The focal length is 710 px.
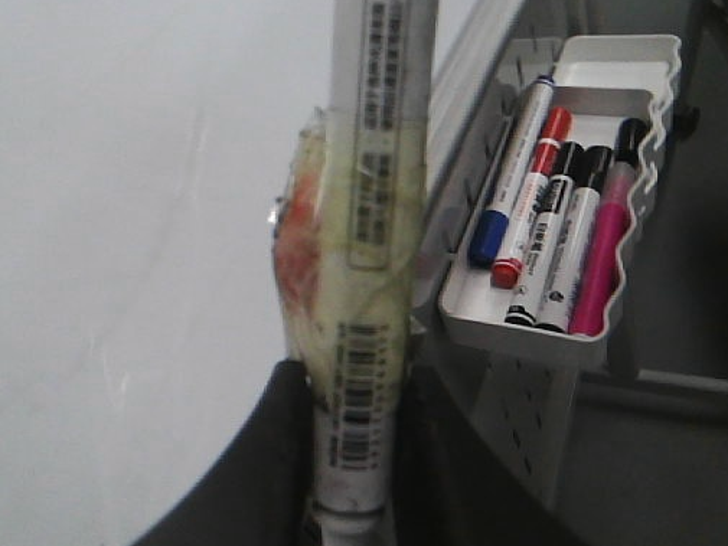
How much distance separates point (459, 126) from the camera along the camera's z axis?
249 millimetres

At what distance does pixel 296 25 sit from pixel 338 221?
16.2 centimetres

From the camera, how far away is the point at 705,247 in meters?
1.137

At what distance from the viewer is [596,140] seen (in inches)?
17.47

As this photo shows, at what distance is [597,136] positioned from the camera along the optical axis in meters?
0.446

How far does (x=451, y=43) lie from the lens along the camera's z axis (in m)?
0.266

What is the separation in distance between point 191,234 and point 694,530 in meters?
0.894

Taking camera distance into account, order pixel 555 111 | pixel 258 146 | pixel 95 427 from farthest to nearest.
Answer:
pixel 555 111
pixel 258 146
pixel 95 427

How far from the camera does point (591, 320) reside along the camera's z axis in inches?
13.80

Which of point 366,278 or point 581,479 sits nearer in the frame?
point 366,278

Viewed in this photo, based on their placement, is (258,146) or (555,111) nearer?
(258,146)

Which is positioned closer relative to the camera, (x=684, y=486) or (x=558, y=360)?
(x=558, y=360)

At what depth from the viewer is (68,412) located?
15.7 centimetres

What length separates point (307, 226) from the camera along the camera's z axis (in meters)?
0.093

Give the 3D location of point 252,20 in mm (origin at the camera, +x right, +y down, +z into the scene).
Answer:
(-35, -80, 222)

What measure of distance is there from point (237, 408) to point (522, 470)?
451 mm

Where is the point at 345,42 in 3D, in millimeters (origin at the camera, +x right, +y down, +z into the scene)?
(-2, -27, 81)

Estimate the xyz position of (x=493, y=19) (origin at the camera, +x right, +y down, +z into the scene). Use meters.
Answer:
(0.052, -0.102, 0.279)

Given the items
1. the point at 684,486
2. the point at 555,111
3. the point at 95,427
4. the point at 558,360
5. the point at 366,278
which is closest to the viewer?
the point at 366,278

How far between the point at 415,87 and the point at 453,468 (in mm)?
45

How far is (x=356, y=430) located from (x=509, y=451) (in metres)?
0.469

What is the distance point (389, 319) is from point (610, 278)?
0.300 meters

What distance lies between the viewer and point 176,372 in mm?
171
